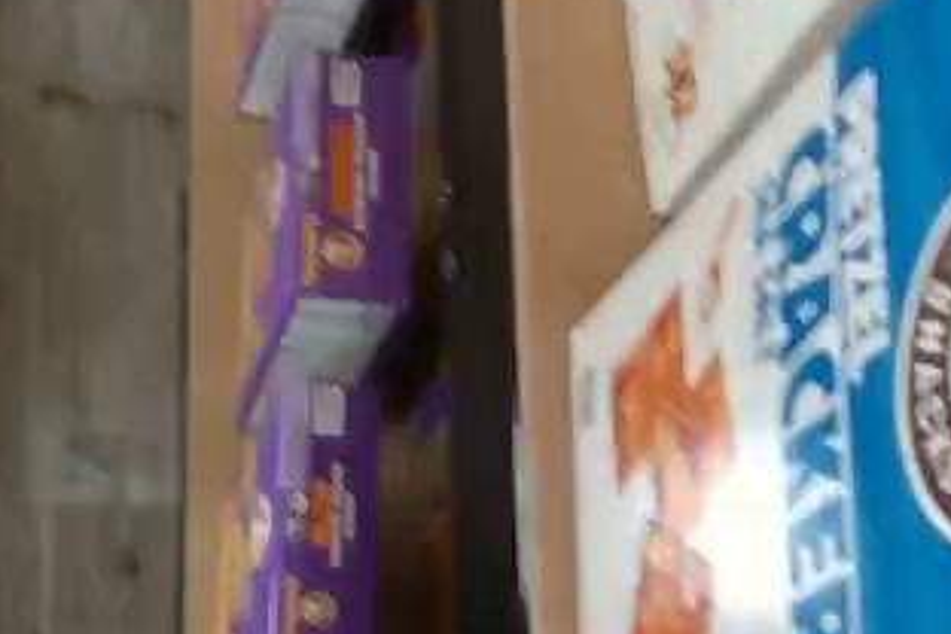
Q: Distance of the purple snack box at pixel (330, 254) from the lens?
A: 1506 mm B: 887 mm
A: B
